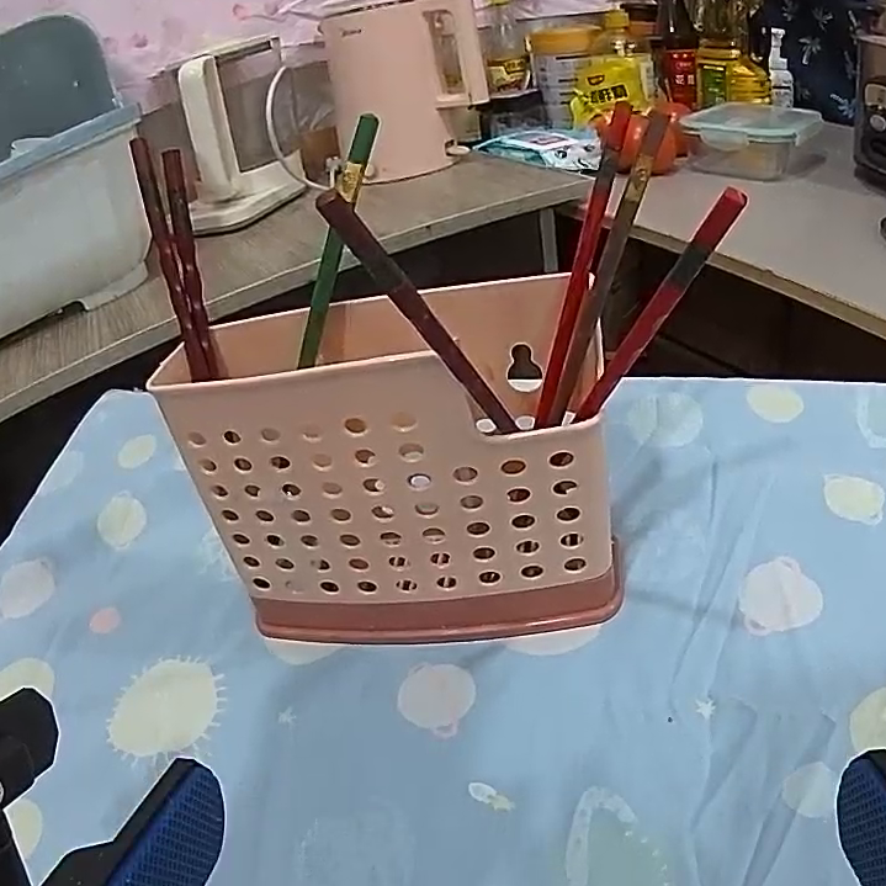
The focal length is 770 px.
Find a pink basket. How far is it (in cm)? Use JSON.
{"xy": [373, 513], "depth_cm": 31.7}
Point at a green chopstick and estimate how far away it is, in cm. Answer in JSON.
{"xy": [366, 123], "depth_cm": 27.7}
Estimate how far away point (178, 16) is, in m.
0.691
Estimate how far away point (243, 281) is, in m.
0.627
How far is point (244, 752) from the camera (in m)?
0.321
